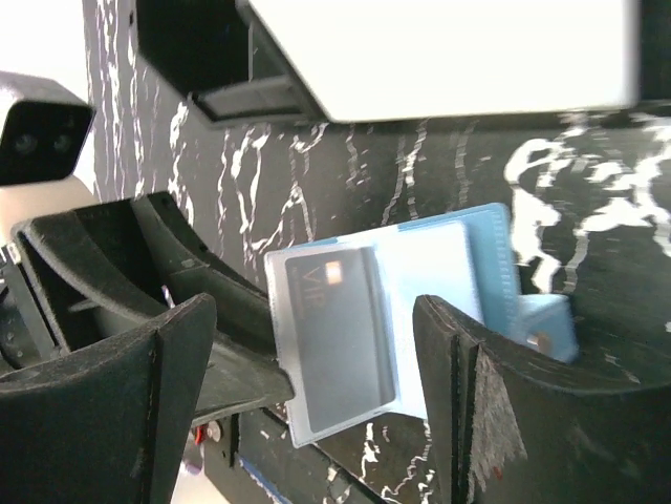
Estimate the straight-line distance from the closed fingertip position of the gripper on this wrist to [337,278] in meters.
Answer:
0.048

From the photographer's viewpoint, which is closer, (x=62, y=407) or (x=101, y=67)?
(x=62, y=407)

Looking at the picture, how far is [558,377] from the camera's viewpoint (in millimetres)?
70

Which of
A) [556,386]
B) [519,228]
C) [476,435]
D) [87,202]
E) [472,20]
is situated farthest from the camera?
[87,202]

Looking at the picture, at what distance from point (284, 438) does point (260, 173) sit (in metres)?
0.202

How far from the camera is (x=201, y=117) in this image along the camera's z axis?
0.267 m

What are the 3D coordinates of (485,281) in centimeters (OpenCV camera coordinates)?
(6.4, 1.1, 17.7)

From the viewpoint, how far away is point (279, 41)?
168 millimetres

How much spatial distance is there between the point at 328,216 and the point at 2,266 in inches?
6.31

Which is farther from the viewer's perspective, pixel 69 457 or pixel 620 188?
pixel 620 188

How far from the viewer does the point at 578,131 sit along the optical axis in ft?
0.508

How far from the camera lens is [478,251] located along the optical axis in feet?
0.588

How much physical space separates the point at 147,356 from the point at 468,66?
0.429 feet

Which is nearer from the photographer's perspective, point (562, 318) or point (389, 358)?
point (562, 318)

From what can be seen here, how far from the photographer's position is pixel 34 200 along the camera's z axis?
18.8cm

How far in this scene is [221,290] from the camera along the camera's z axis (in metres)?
0.210

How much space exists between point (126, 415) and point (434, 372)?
80 millimetres

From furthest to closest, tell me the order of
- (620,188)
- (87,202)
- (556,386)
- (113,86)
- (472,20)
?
(113,86), (87,202), (620,188), (472,20), (556,386)

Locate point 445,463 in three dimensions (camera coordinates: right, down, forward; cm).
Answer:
(3.0, 5.6, 11.1)

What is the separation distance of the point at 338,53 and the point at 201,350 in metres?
0.122

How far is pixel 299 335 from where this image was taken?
179 mm

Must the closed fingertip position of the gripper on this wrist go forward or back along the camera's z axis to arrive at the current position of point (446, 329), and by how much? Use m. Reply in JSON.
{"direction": "back", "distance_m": 0.040}

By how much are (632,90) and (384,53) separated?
0.081 meters

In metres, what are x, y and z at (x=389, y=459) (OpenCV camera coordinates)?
(0.031, 0.120, 0.242)

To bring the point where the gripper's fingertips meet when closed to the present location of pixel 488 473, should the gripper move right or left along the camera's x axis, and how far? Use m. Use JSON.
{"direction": "right", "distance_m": 0.039}

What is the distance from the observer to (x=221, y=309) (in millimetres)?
213

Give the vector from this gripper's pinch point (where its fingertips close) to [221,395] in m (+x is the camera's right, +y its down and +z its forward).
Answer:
(-0.040, 0.041, 0.022)
